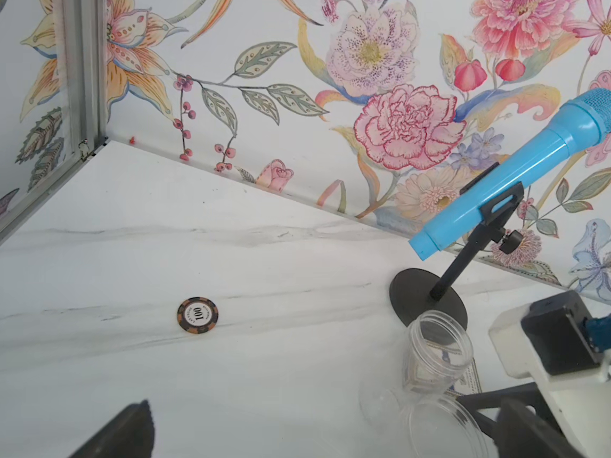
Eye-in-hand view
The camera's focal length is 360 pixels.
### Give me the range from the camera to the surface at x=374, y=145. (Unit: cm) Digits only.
54.2

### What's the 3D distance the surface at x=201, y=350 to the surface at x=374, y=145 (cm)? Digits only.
36.2

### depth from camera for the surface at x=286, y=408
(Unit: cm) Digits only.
33.6

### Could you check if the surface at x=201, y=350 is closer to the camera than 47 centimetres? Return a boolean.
True

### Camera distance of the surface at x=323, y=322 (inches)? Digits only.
16.4

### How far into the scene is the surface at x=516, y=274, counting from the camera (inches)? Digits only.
26.5

